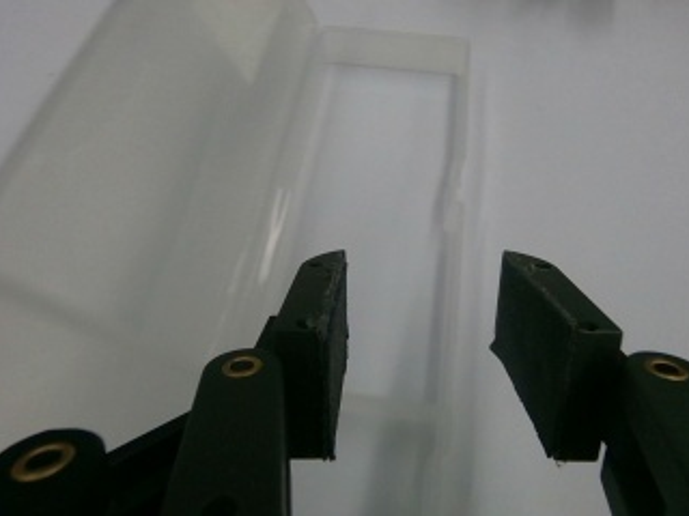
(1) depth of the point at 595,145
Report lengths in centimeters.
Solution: 20.8 centimeters
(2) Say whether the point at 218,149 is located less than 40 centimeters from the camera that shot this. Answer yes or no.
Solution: Yes
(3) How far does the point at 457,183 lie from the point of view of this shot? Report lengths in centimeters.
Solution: 20.1 centimeters
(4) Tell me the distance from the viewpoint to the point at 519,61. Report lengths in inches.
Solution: 9.4 inches
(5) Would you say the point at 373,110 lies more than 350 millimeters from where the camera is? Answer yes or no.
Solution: No
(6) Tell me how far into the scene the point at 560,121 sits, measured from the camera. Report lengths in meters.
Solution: 0.217 meters
